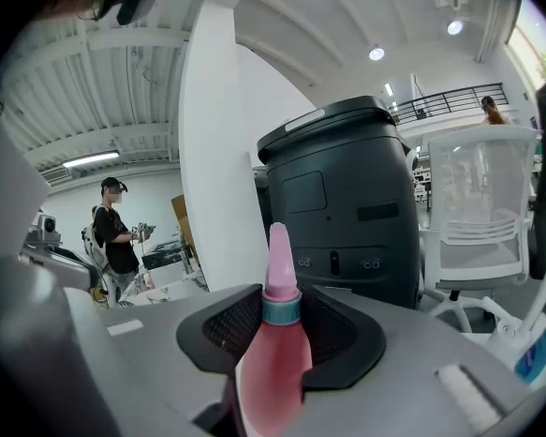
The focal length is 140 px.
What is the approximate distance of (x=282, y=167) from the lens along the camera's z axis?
501 millimetres

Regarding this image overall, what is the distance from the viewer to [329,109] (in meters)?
0.304

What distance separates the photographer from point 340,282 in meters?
0.427

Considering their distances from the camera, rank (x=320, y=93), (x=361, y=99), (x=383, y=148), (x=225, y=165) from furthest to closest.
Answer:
(x=320, y=93) → (x=225, y=165) → (x=383, y=148) → (x=361, y=99)

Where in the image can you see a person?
(115, 239)

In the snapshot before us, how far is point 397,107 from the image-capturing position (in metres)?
2.891

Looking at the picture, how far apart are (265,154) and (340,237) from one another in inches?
16.08

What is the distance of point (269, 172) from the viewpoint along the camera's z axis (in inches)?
22.06

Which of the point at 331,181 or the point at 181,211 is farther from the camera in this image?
the point at 181,211

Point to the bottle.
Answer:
[273, 356]

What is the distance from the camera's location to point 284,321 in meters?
0.088

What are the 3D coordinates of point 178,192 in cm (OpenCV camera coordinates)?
(-252.6, -67.4, 341.3)

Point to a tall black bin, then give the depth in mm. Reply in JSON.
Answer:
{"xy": [349, 206], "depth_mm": 379}

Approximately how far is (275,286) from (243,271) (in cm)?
43.1

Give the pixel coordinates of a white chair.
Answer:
(470, 206)

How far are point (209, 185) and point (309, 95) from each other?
238.14 inches

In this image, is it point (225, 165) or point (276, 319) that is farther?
point (225, 165)

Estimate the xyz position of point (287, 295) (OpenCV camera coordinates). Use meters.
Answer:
(0.010, 0.054, 0.091)

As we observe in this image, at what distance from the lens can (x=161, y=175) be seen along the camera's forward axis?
314.3 centimetres

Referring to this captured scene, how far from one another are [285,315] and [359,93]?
619.6 centimetres

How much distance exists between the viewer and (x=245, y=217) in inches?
19.86
